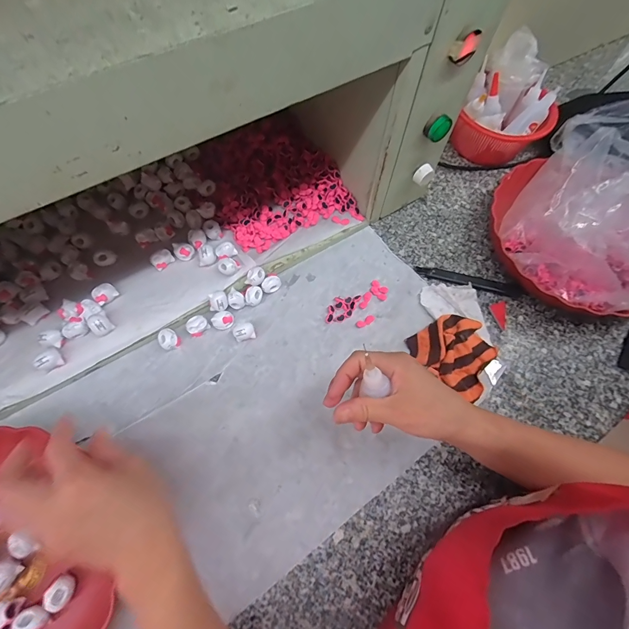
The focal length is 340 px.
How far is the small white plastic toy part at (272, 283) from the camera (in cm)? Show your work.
Edge pixels: (261, 284), (281, 284)
Physical span parallel to the image plane ≈ 2.7 cm
Span in pixels = 281 - 261 = 20 px
Depth = focal length · physical span / span in pixels = 340 · 2.7 / 20 = 45.9 cm
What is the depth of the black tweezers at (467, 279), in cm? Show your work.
Edge pixels: (413, 267), (523, 292)
Physical span parallel to the image plane ≈ 15.1 cm
Span in pixels = √((523 - 413)² + (292 - 267)²) = 113 px
Depth = focal length · physical span / span in pixels = 340 · 15.1 / 113 = 45.4 cm
